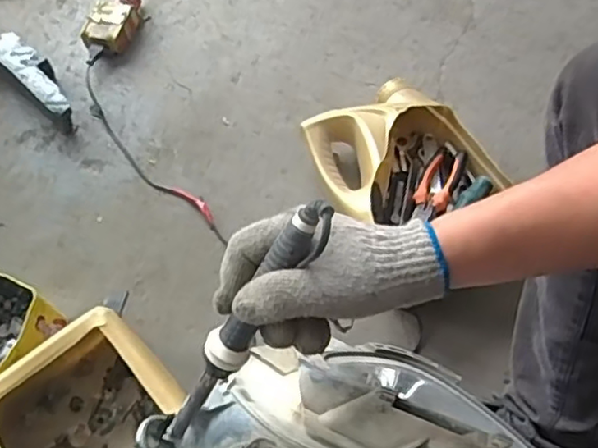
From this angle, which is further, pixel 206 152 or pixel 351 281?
pixel 206 152

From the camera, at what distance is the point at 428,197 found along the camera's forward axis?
84.0cm

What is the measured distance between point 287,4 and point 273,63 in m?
0.14

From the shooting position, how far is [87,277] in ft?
2.76

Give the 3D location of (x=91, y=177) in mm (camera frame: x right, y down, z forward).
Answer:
(-307, -69, 916)

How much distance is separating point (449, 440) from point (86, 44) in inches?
34.15

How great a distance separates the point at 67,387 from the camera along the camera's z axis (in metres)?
0.76

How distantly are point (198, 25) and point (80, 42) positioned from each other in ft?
0.65

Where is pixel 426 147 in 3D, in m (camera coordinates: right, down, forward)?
(0.185, -0.112, 0.897)

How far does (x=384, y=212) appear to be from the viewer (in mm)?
816

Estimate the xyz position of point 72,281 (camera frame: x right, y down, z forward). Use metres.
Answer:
(-0.305, 0.077, 0.839)

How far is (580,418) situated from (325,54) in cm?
67.6

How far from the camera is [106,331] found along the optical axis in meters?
0.70

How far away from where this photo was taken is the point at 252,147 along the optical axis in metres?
0.93

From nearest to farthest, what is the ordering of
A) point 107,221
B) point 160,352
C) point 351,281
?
1. point 351,281
2. point 160,352
3. point 107,221

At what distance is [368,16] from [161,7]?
36.4 centimetres

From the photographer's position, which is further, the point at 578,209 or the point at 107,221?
the point at 107,221

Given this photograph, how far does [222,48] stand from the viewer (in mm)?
1027

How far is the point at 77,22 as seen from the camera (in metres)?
1.08

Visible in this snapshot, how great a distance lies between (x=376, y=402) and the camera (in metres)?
0.45

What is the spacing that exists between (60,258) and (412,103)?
53.0 cm

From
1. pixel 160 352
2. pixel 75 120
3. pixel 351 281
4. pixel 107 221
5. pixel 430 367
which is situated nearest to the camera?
pixel 351 281

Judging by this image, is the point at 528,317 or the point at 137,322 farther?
the point at 137,322
